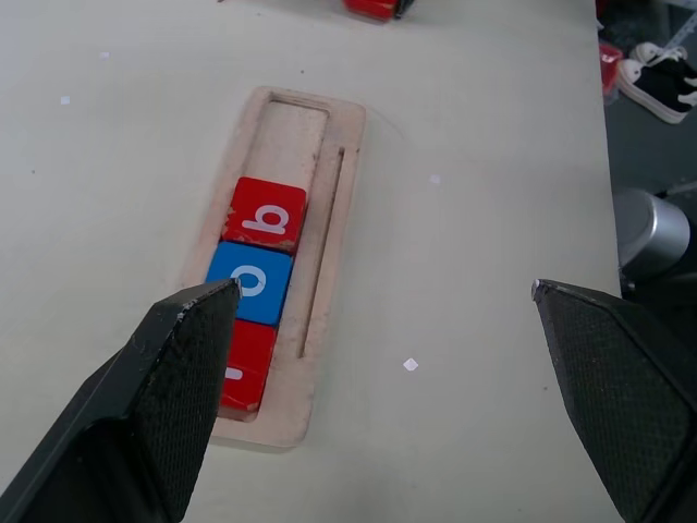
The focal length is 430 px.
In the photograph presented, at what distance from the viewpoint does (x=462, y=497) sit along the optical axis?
15.0 centimetres

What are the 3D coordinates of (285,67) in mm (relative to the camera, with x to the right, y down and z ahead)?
(-35, -109, 236)

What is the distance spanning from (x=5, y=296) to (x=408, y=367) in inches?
6.26

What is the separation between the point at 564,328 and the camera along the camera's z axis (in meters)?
0.09

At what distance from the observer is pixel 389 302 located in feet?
0.59

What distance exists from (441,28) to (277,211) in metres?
0.17

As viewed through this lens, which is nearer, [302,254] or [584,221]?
[302,254]

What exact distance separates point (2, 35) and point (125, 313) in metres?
0.17

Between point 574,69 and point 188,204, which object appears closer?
point 188,204

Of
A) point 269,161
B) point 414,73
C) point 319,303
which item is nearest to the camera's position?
point 319,303

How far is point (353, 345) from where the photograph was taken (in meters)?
0.17

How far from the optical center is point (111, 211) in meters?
0.18

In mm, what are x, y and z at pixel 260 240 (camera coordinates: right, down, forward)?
(-36, -10, 178)

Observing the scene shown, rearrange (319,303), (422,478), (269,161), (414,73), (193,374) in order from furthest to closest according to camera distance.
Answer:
(414,73)
(269,161)
(319,303)
(422,478)
(193,374)

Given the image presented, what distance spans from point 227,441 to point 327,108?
0.16m

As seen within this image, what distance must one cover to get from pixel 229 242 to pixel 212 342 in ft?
0.33

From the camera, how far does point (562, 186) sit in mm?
221

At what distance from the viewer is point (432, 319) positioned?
180mm

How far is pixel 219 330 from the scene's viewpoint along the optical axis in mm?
88

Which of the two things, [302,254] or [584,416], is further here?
[302,254]

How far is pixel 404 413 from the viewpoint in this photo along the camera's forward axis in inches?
6.37

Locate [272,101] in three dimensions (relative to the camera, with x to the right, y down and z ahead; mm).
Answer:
(-40, -85, 222)

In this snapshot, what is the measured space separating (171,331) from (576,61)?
11.89 inches
